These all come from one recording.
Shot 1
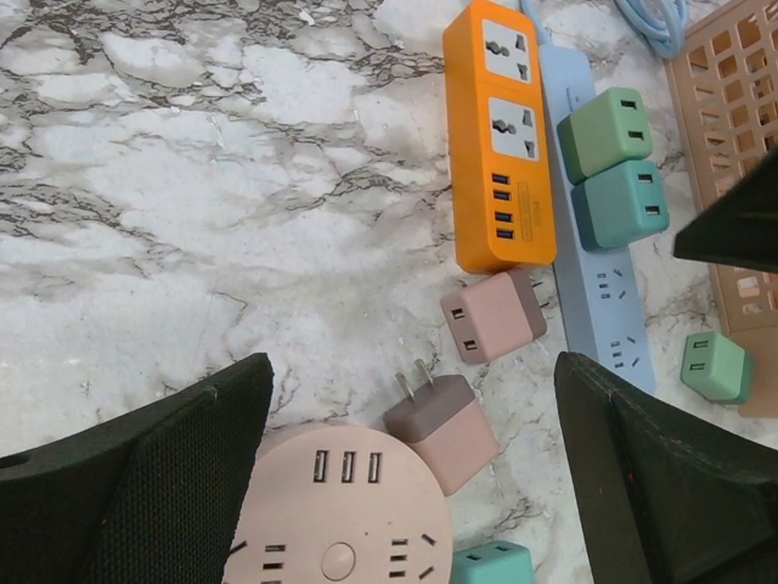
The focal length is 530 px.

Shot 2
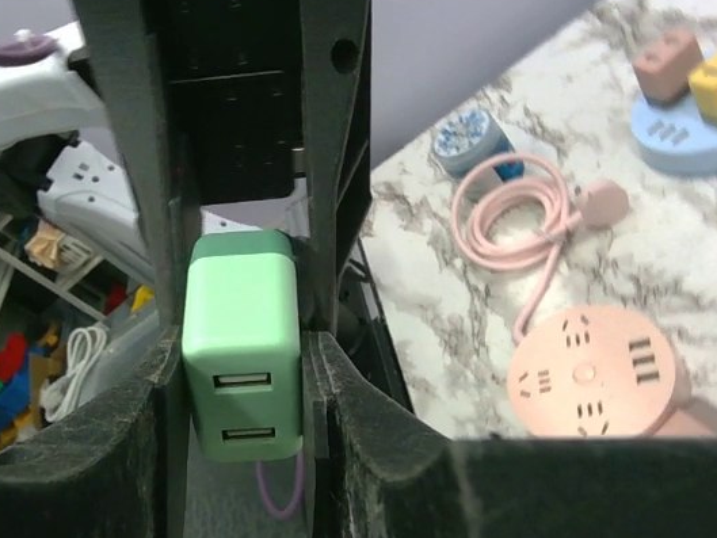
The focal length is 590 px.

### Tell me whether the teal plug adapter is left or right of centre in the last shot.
Left.

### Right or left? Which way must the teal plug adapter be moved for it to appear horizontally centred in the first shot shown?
Left.

